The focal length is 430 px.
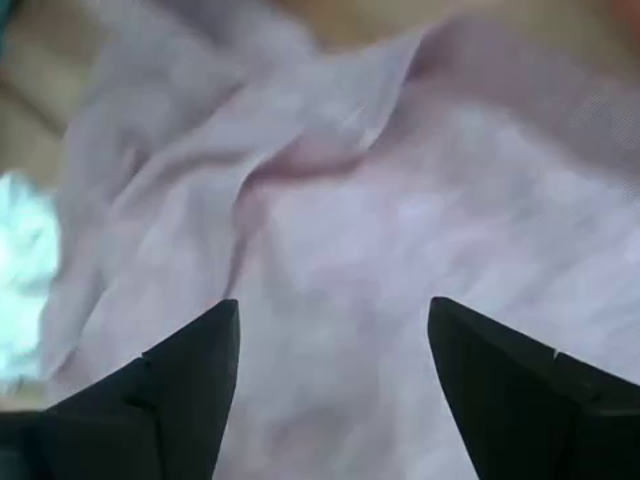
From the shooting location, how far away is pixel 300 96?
0.242 m

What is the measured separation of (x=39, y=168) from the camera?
0.308m

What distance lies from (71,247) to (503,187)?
0.276 meters

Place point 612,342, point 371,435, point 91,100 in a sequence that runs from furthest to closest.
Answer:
point 91,100, point 371,435, point 612,342

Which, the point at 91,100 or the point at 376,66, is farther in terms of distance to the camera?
the point at 91,100

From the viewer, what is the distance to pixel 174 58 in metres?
0.265

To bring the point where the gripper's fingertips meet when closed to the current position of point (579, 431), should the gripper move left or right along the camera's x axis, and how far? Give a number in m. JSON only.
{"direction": "right", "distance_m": 0.029}

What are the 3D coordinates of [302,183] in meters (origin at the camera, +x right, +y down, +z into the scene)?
(-0.011, -0.032, 0.246)

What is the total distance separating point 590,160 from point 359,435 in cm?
18.4

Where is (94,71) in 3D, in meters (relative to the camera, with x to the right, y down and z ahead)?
(-0.154, -0.115, 0.285)

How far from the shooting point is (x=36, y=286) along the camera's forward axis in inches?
10.82

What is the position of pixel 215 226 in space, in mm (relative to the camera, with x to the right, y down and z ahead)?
(-65, -9, 266)

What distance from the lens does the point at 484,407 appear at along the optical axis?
82 millimetres

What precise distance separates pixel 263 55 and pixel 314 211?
9.5cm

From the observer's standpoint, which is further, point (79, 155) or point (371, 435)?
point (79, 155)

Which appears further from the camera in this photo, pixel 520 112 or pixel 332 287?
pixel 332 287

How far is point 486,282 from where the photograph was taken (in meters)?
0.220

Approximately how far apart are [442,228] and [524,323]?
0.061 m

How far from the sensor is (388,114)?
9.00 inches

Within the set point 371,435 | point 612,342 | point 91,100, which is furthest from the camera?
point 91,100

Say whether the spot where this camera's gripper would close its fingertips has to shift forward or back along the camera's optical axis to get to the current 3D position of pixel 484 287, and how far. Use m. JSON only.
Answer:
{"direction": "forward", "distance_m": 0.111}

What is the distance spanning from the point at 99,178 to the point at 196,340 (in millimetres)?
257

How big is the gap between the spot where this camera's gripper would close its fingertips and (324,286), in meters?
0.137

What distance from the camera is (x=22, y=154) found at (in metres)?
0.312

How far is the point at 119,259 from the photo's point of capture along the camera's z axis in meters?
0.290

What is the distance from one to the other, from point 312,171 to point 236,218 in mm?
55

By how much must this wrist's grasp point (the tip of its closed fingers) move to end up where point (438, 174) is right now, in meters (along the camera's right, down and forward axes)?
(0.054, -0.052, 0.114)
